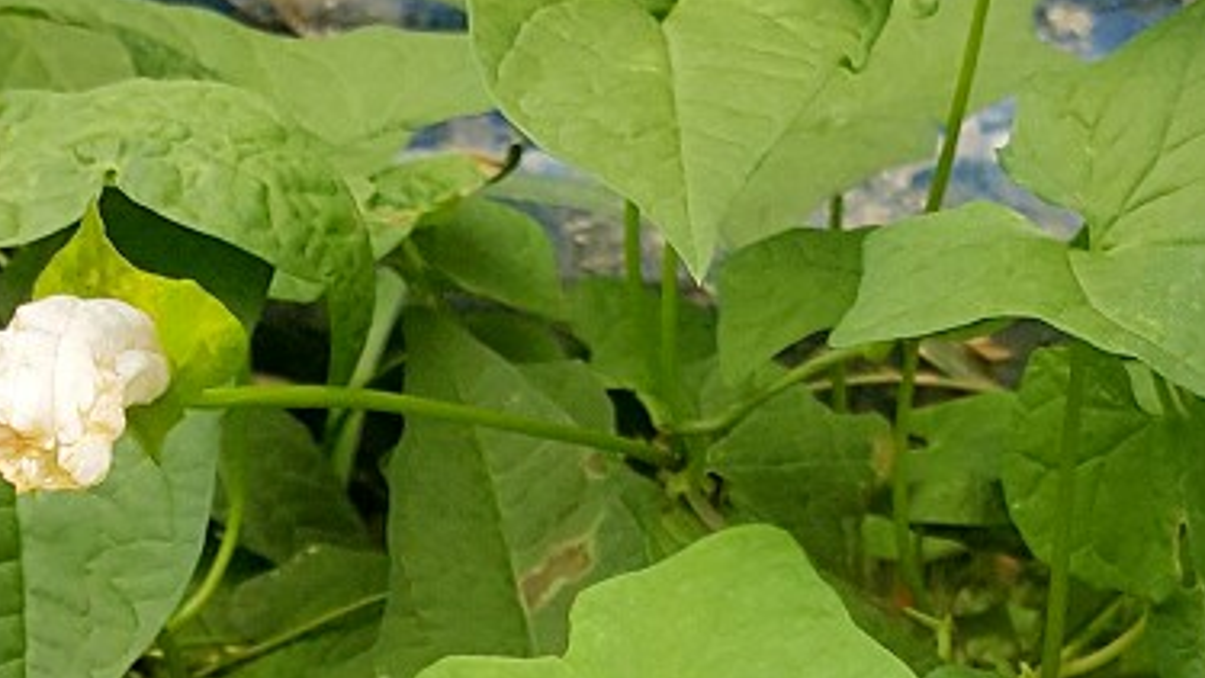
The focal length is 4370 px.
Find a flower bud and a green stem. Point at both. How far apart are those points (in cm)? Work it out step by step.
Flower bud: at (56, 393), depth ≈ 44.7 cm
Green stem: at (400, 403), depth ≈ 50.3 cm
Offset in the image plane ≈ 2.9 cm
Depth offset = 50.3 - 44.7 = 5.6 cm
Distance = sqrt(offset in the image plane^2 + depth offset^2) = sqrt(2.9^2 + 5.6^2) = 6.3 cm
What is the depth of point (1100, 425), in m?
0.511
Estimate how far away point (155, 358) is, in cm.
46.3
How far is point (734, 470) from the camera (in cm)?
54.1
